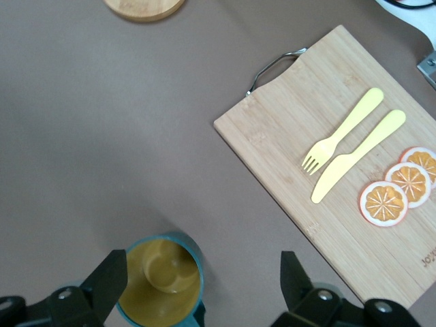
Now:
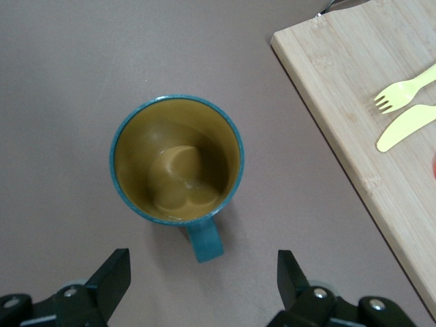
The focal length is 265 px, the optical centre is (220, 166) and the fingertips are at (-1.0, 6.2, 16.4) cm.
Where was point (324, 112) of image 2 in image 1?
[266, 181]
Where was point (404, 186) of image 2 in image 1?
[337, 226]
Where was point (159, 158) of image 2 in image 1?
[149, 249]
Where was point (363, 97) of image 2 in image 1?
[295, 159]
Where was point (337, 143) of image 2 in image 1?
[281, 204]
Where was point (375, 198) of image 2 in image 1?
[317, 241]
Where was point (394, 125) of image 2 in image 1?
[323, 177]
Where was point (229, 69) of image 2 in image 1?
[185, 159]
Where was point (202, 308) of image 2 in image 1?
out of view
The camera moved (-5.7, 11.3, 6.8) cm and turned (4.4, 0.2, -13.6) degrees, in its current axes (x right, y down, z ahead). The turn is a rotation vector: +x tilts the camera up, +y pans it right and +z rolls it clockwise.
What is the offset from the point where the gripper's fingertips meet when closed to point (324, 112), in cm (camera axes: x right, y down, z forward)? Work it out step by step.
Match in image 1: (266, 181)
Lens distortion: small
Without the rotation = (266, 181) rotated by (-4.4, -0.2, 13.6) degrees = (258, 212)
Disparity in y = 212 - 112 = 100 px
Pixels from centre = 212 - 166 = 46 px
Depth = (focal length × move down - pixels from centre × move ahead) / disparity = (265 × 11.3 - 46 × 6.8) / 100 = (2994.5 - 312.8) / 100 = 2681.7 / 100 = 26.8 cm
Right of the camera = (x - centre x) × depth / focal length = (324 - 220) × 26.8 / 265 = 10.5 cm
Down from the camera = (y - centre y) × depth / focal length = (112 - 166) × 26.8 / 265 = -5.5 cm
Offset = (right, down, depth) - fingertips = (10.5, -5.5, 26.8) - (-1.0, 6.2, 16.4) = (11.5, -11.7, 10.4) cm
Between the fingers? no
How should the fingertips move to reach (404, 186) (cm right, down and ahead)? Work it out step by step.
Match in image 1: (337, 226)
Lens distortion: small
Without the rotation = (337, 226) rotated by (-4.4, -0.2, 13.6) degrees = (319, 274)
Disparity in y = 274 - 186 = 88 px
Pixels from centre = 274 - 166 = 108 px
Depth = (focal length × move down - pixels from centre × move ahead) / disparity = (265 × 11.3 - 108 × 6.8) / 88 = (2994.5 - 734.4) / 88 = 2260.1 / 88 = 25.7 cm
Right of the camera ≈ 18.1 cm
Down from the camera ≈ 2.0 cm
Offset = (right, down, depth) - fingertips = (18.1, 2.0, 25.7) - (-1.0, 6.2, 16.4) = (19.1, -4.2, 9.3) cm
Between the fingers? no
